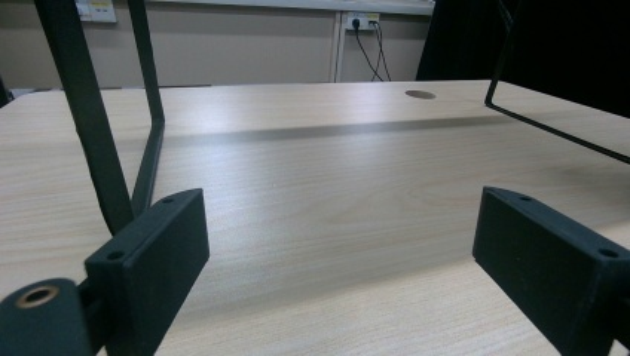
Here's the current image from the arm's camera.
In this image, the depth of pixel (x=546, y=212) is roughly 90 millimeters.
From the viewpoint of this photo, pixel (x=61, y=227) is 190 millimeters away.
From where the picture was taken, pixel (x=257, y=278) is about 157 millimeters away.
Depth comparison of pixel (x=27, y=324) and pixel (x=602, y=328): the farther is pixel (x=602, y=328).
